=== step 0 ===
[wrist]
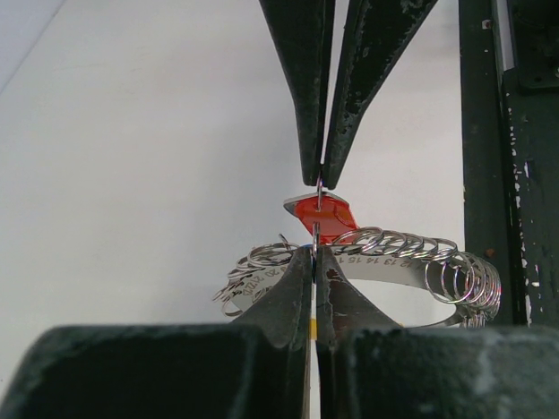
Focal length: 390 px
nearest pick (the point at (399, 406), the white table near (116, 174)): the point at (399, 406)
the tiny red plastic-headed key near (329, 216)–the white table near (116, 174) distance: 38.5 centimeters
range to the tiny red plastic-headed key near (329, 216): 15.5 centimeters
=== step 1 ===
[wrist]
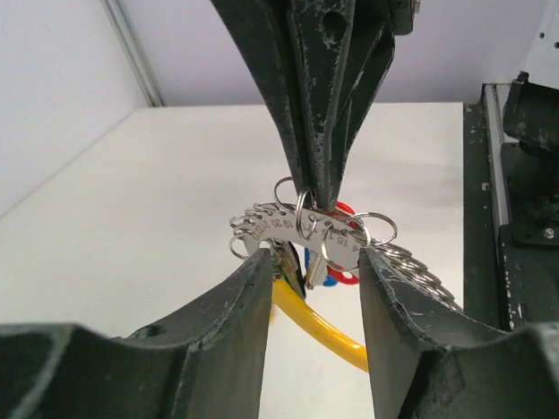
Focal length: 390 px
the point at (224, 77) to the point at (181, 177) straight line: 31.9 centimeters
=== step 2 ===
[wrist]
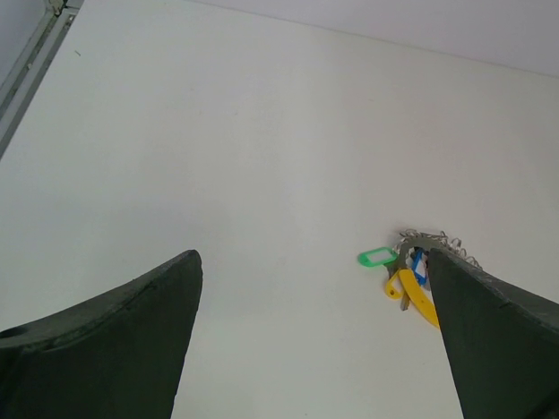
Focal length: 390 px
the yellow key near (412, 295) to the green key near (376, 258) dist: 5.8 centimeters
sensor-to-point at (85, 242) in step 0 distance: 43.6 centimeters
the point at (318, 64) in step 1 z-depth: 12.4 centimeters
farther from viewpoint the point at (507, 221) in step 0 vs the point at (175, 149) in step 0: the point at (175, 149) in step 0
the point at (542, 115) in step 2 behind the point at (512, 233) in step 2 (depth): 17.0 centimeters
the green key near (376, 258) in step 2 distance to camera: 44.0 centimeters
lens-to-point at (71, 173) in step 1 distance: 73.1 centimeters
